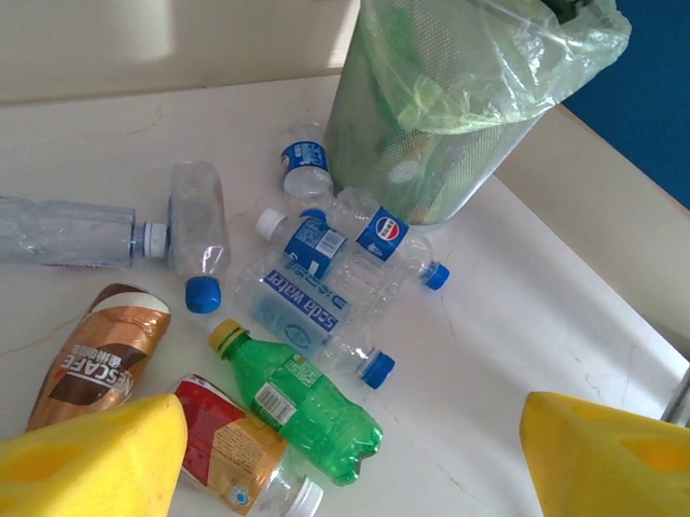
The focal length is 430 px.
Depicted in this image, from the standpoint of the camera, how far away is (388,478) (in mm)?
362

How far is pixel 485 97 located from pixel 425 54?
6.6cm

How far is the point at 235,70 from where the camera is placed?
64.8 cm

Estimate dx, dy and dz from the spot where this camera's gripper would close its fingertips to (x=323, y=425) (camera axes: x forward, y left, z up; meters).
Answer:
(0.225, 0.018, -0.092)

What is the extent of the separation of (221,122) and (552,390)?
0.533m

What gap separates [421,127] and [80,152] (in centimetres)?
37.0

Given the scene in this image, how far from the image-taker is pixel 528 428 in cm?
9.0

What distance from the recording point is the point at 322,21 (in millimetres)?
674

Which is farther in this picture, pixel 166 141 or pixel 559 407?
pixel 166 141

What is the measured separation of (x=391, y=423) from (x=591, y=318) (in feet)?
1.171

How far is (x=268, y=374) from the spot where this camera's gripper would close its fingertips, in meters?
0.246

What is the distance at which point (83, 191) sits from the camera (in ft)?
1.427

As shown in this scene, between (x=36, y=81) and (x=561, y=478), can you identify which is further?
(x=36, y=81)

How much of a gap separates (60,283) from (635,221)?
2.502 feet

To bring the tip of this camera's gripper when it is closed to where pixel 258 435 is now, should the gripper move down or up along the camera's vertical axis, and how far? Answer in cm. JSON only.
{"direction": "down", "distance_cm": 9.1}

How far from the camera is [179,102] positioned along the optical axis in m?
0.568

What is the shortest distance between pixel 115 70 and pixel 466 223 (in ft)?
1.680

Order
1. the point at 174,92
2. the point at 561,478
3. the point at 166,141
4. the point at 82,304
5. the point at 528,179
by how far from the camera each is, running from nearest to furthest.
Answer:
the point at 561,478 < the point at 82,304 < the point at 166,141 < the point at 174,92 < the point at 528,179

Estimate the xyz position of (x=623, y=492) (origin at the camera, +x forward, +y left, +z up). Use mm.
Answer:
(61, -40, -34)

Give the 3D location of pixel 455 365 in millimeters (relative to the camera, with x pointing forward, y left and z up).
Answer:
(457, -119, -116)

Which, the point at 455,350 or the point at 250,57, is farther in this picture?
the point at 250,57

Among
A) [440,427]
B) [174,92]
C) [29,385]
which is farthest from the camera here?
[174,92]

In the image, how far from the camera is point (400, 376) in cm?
42.7

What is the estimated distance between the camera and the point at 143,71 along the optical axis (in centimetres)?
56.2

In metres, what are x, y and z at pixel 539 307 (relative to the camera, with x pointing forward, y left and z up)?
(0.557, -0.256, -0.066)

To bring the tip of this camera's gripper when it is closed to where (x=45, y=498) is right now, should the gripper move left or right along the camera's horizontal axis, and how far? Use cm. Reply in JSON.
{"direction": "left", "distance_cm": 4.1}

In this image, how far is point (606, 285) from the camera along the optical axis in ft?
2.093
